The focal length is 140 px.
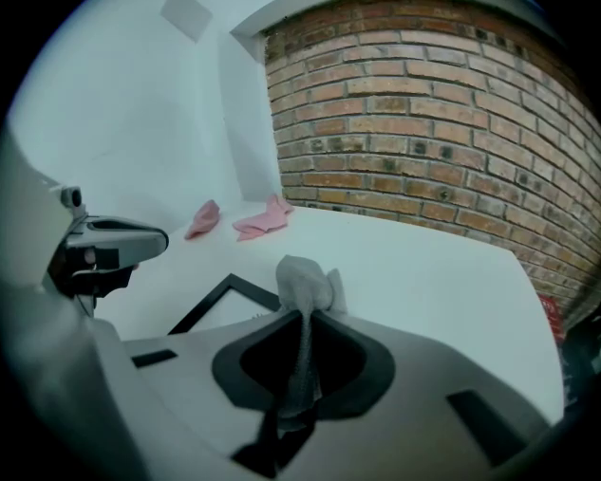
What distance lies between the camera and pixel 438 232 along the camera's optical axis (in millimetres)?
200

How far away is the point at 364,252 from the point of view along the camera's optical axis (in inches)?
7.40

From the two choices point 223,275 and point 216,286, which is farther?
point 223,275

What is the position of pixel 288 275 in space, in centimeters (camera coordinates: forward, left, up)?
(12.8, 1.1, -3.2)

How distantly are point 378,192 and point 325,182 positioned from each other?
0.622 ft

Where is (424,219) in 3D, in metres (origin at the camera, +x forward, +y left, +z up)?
(0.373, -0.402, 0.068)

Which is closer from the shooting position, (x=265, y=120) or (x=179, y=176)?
(x=179, y=176)

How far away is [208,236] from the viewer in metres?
0.290

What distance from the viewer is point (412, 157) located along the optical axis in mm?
310

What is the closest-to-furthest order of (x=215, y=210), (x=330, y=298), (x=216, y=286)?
(x=330, y=298), (x=216, y=286), (x=215, y=210)

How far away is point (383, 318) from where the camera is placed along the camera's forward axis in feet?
0.364

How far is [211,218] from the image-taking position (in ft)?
1.092

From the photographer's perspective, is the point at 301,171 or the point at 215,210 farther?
the point at 301,171

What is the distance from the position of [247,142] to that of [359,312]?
575mm

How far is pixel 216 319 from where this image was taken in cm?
12.2

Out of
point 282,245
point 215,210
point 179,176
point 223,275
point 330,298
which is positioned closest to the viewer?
point 330,298

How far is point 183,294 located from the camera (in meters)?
0.159

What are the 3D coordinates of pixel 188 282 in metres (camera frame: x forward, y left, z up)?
(0.177, 0.165, -0.061)

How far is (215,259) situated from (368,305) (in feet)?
0.750

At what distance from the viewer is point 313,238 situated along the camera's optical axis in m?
0.231

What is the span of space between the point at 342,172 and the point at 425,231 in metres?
0.334

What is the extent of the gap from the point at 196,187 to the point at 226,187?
0.385ft

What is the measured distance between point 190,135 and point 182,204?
0.254m
